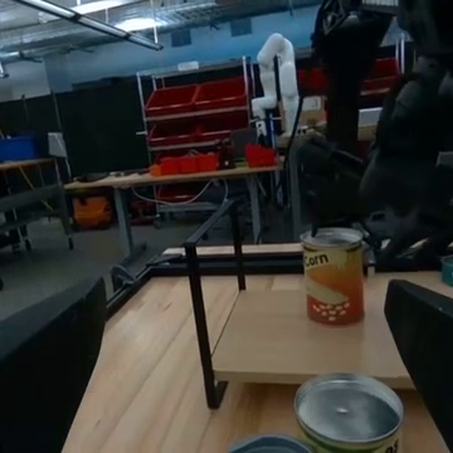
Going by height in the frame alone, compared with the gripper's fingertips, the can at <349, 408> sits lower.
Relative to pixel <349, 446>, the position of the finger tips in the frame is higher.
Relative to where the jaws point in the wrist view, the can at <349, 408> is 144 millimetres down.
